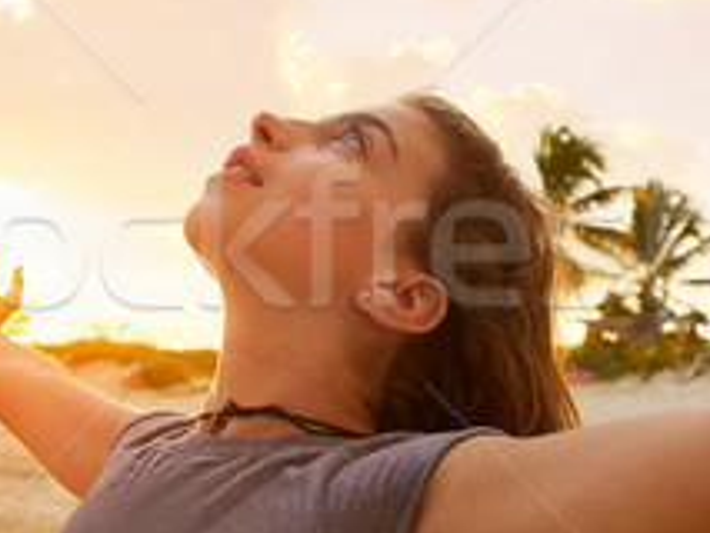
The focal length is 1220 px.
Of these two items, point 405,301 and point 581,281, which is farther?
point 581,281

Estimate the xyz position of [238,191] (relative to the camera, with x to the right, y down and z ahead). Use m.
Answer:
(-0.18, -0.12, 1.87)

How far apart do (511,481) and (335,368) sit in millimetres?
571

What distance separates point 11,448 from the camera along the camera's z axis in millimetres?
19585

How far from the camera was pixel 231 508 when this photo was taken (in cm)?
148

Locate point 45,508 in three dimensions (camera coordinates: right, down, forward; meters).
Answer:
(-3.34, 2.60, 12.94)

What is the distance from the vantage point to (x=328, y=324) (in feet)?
5.95

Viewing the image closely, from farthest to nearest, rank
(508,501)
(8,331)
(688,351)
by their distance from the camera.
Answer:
(688,351) → (8,331) → (508,501)

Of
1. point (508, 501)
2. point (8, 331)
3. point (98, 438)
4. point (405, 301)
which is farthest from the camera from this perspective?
point (8, 331)

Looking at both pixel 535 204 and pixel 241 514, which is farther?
pixel 535 204

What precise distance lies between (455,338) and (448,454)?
53 centimetres

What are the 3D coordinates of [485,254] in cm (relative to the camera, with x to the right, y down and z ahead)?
(20, -2, 191)

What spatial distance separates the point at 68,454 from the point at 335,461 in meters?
0.97

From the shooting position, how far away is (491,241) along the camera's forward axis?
1.93 metres

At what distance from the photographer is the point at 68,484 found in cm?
230

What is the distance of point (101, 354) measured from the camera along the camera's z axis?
30.0 meters

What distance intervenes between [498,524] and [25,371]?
1.54m

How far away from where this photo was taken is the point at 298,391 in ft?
5.81

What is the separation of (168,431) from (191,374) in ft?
84.2

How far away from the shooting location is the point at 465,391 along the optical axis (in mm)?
1898

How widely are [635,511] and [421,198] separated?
0.81m

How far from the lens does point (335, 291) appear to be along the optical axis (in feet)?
5.94
